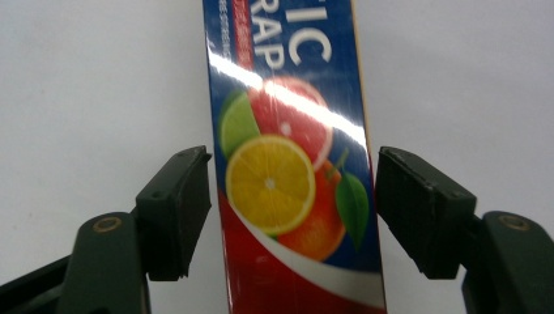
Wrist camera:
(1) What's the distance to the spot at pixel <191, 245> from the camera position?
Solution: 7.7 centimetres
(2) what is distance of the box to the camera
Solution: 9.5 centimetres
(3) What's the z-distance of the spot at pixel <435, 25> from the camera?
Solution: 14.6 centimetres
